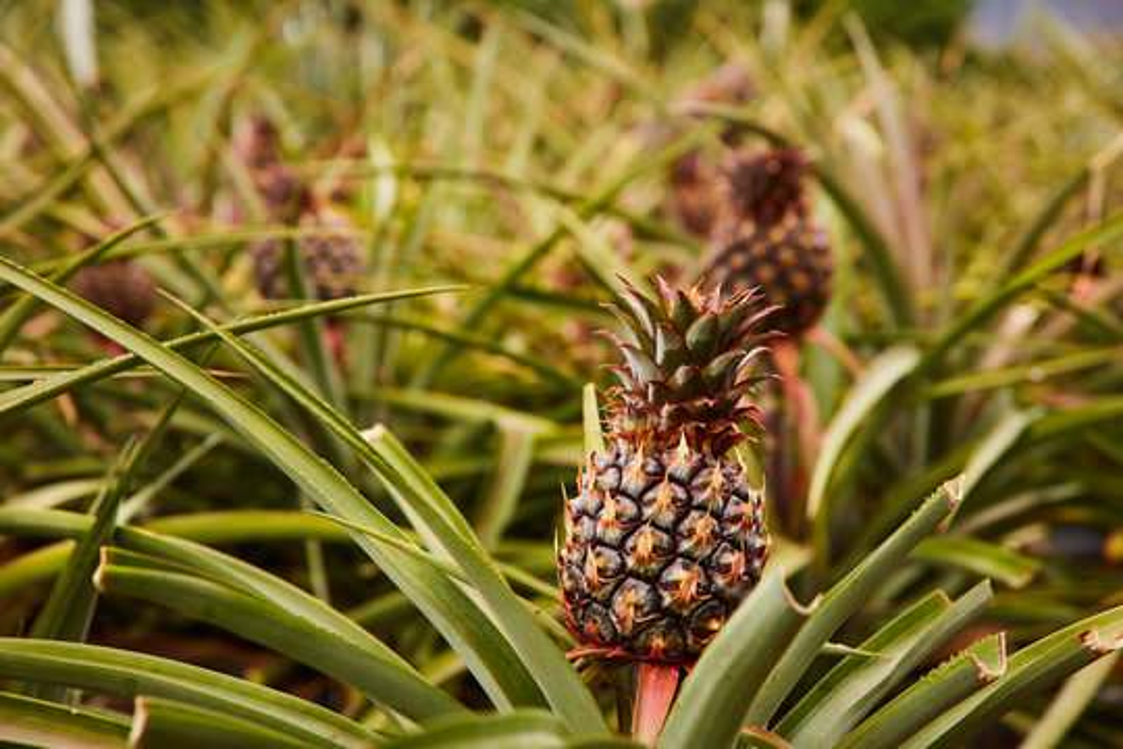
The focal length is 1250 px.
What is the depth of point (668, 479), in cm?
65.8
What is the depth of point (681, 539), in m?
0.651
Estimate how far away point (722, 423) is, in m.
0.663
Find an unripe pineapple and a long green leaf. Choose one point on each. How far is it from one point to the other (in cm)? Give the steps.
Unripe pineapple: pixel (670, 483), depth ≈ 65.7 cm
Long green leaf: pixel (450, 541), depth ≈ 61.6 cm
Gap across the image ≈ 11.5 cm
Depth gap = 65.7 − 61.6 = 4.1 cm
Straight-line distance = √(gap across the image² + depth gap²) = √(11.5² + 4.1²) = 12.2 cm
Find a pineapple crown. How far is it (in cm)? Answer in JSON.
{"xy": [685, 365], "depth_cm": 65.3}
